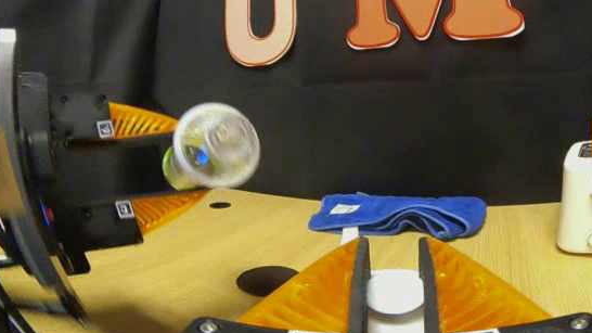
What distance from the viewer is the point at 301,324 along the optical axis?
10.1 centimetres

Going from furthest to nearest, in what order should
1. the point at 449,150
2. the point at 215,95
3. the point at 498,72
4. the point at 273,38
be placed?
the point at 215,95 → the point at 273,38 → the point at 449,150 → the point at 498,72

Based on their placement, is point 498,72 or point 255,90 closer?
point 498,72

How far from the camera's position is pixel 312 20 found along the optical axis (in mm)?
698

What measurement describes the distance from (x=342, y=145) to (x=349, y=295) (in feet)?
2.124

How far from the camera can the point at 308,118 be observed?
0.778 meters

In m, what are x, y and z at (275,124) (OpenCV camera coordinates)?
(-0.049, -0.113, 0.840)

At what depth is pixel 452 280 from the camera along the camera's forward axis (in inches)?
4.53

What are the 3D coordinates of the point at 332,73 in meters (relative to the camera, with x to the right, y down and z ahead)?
(0.074, -0.222, 0.707)

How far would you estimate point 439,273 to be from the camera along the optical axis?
0.122 metres

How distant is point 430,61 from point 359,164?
0.958 feet

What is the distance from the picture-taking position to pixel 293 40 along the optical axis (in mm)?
732

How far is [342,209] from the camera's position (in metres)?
0.706

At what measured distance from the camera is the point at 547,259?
373 mm

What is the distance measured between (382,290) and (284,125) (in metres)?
0.721

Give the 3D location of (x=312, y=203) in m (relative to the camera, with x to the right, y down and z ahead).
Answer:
(0.037, 0.101, 0.832)

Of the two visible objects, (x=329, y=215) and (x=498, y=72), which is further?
(x=329, y=215)

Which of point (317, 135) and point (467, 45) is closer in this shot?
point (467, 45)

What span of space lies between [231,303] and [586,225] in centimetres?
46.8

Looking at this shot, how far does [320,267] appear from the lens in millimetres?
140

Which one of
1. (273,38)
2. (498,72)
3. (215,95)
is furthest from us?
(215,95)

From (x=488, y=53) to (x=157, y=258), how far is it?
2.369ft

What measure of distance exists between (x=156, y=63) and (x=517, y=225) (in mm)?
1166
